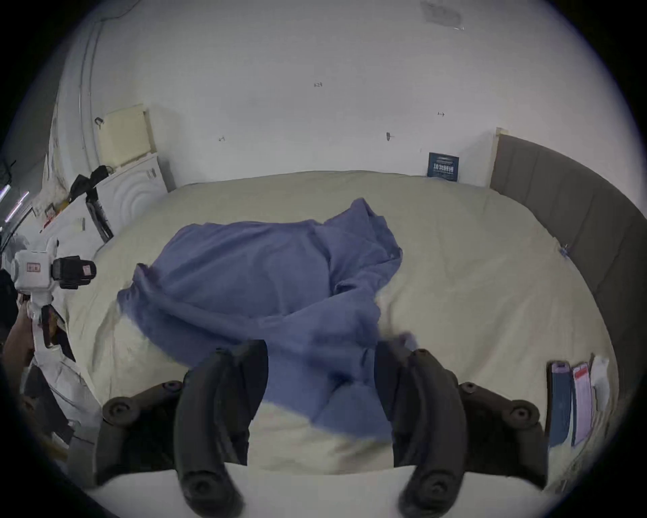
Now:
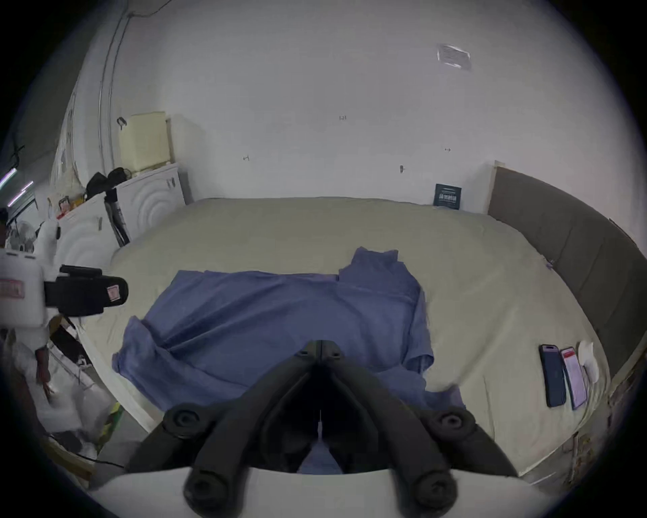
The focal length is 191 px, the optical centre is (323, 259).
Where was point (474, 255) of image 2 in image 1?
[469, 234]
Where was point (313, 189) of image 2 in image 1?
[292, 164]
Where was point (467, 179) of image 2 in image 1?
[466, 148]
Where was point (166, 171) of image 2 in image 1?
[146, 162]
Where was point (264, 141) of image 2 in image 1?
[238, 119]
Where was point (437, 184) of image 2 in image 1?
[431, 153]
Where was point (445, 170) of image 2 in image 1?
[440, 137]
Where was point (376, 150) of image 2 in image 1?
[358, 118]
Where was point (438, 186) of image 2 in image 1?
[431, 155]
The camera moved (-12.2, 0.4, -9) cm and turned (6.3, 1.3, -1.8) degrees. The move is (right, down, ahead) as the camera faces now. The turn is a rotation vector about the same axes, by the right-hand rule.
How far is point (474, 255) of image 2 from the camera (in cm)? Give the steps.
Same point in image 1: (469, 234)
Lens distortion: too large to triangulate
Estimated depth ≈ 47.6 cm
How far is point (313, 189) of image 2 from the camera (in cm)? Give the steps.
Same point in image 1: (292, 164)
Lens distortion: too large to triangulate
Estimated depth ≈ 112.8 cm
